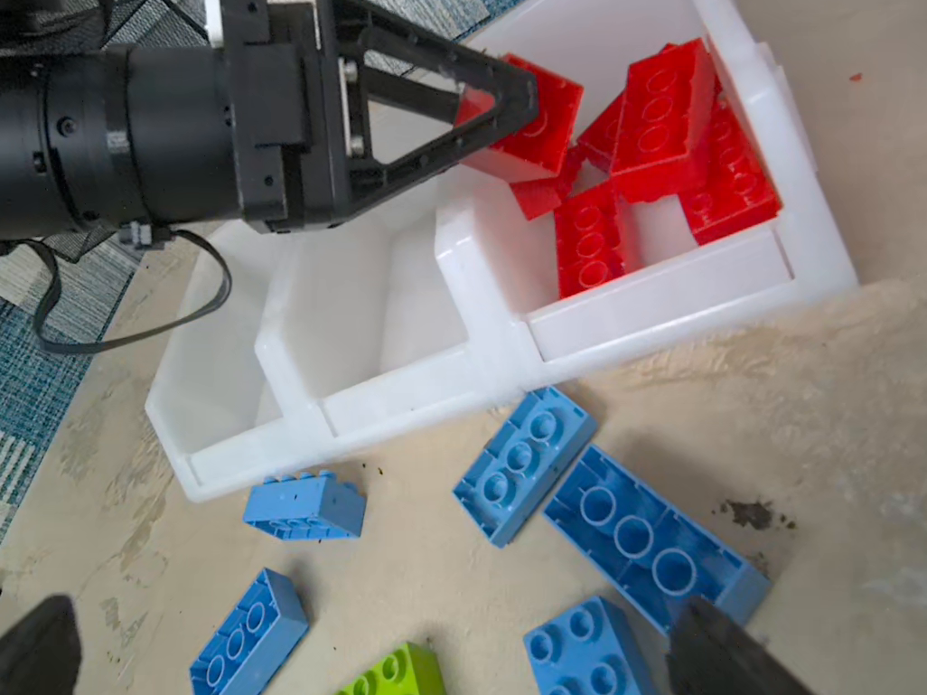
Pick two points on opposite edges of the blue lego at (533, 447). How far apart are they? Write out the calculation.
Actual span ≈ 6.5 cm
Opposite edges: (476, 523), (570, 400)
Span in the image = sqrt((570 - 476)^2 + (523 - 400)^2) = 155 px
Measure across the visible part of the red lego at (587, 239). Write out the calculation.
Actual span ≈ 3.5 cm
Opposite edges: (557, 251), (632, 222)
Span in the image = sqrt((632 - 557)^2 + (251 - 222)^2) = 80 px
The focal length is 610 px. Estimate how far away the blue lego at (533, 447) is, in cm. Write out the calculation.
Depth = focal length * actual span / span in the image = 610 * 6.5 / 155 = 25.6 cm
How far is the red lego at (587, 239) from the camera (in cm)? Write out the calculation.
Depth = focal length * actual span / span in the image = 610 * 3.5 / 80 = 26.7 cm
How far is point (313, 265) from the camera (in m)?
0.357
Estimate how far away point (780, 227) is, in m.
0.196
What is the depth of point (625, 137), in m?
0.263
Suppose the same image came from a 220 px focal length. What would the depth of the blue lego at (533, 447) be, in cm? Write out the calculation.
Depth = focal length * actual span / span in the image = 220 * 6.5 / 155 = 9.2 cm
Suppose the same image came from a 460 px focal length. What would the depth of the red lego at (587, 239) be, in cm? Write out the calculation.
Depth = focal length * actual span / span in the image = 460 * 3.5 / 80 = 20.1 cm
